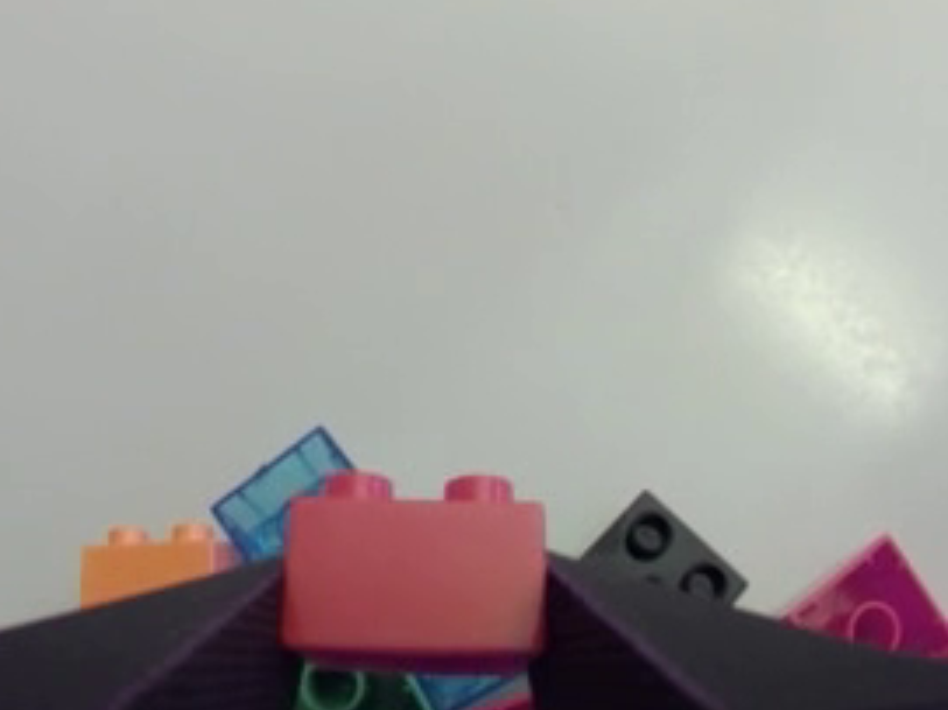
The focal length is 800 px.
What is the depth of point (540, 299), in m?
0.209
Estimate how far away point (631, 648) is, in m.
0.064
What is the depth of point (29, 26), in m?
0.300
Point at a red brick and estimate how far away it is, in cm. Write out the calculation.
Position in the image: (418, 568)
Opposite edges: (410, 669), (415, 497)
Size in pixels = sqrt((415 - 410)**2 + (669 - 497)**2) = 172 px
Physical size ~ 2.1 cm
Depth = focal length * physical size / size in pixels = 800 * 2.1 / 172 = 9.8 cm
